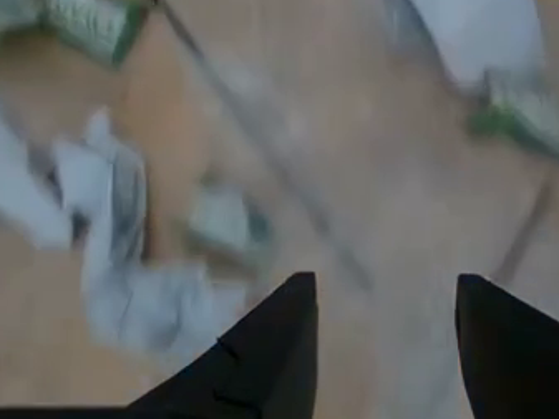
The camera is separated from the spot at 516,0 by 24 centimetres.
The camera is separated from the spot at 35,72 by 25 centimetres.
The camera is separated from the spot at 531,224 by 22 centimetres.
The camera is separated from the spot at 247,279 by 23 centimetres.
The camera is separated from the spot at 267,413 by 6 centimetres.
The camera is separated from the spot at 266,221 by 23 centimetres.
